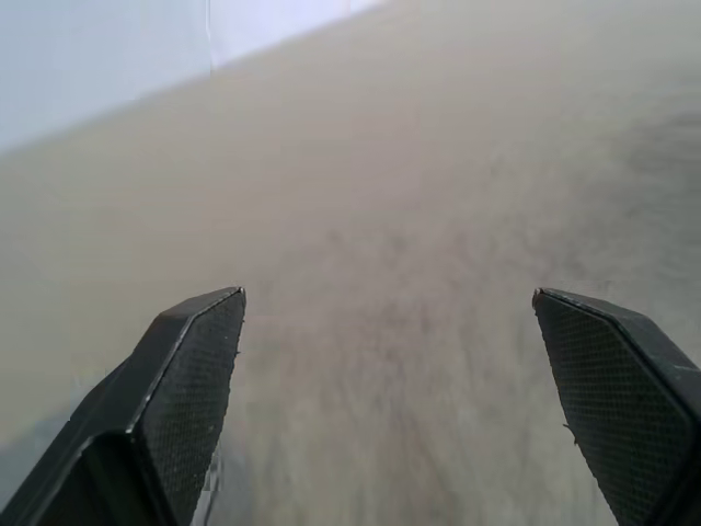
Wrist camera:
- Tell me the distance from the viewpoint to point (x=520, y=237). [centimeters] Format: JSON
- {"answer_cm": 20.5}
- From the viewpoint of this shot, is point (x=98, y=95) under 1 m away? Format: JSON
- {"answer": true}
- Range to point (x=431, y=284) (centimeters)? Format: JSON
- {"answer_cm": 19.5}
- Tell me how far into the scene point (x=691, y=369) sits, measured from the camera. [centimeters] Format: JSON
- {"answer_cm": 6.5}
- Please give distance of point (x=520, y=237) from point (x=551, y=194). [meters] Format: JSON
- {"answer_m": 0.037}
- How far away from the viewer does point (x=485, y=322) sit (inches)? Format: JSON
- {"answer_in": 6.8}
